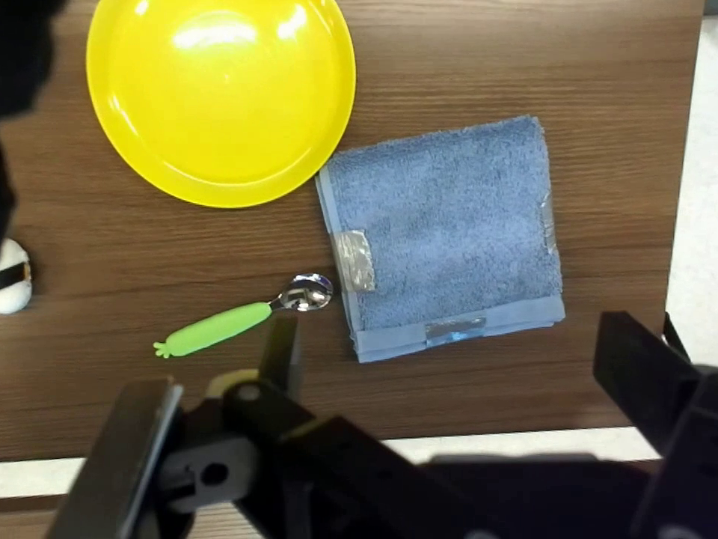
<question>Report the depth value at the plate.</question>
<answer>41.0 cm, roughly.</answer>
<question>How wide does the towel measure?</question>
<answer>Around 17.6 cm across.</answer>
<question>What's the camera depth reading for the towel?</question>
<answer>42.7 cm from the camera.</answer>
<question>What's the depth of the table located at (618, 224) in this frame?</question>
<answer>About 45.7 cm.</answer>
